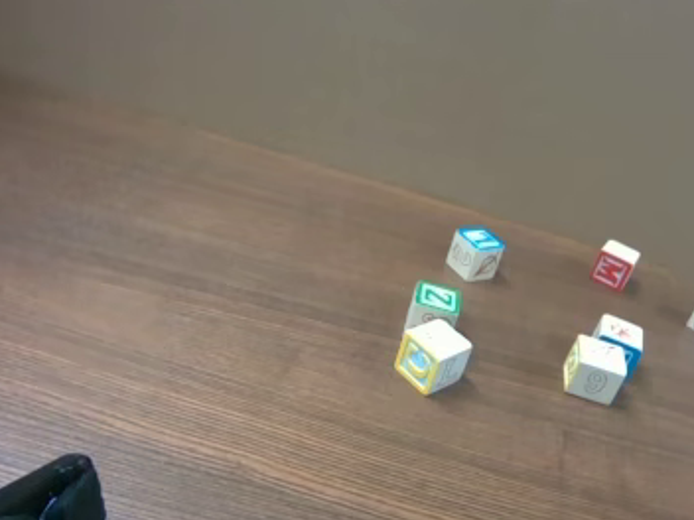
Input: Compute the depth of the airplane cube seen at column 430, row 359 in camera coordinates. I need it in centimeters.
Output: Approximately 36.8 centimeters
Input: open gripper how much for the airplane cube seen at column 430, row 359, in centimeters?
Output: Approximately 4.2 centimeters
